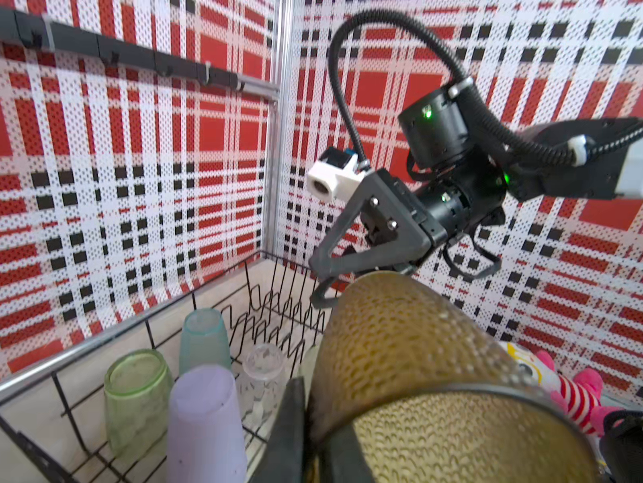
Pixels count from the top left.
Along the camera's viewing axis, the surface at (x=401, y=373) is 63 mm out.
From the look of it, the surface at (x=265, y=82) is 651 mm from the camera.
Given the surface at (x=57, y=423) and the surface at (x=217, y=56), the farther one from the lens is the surface at (x=217, y=56).
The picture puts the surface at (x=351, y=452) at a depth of 56 mm.
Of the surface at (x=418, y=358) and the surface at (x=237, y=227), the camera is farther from the surface at (x=237, y=227).
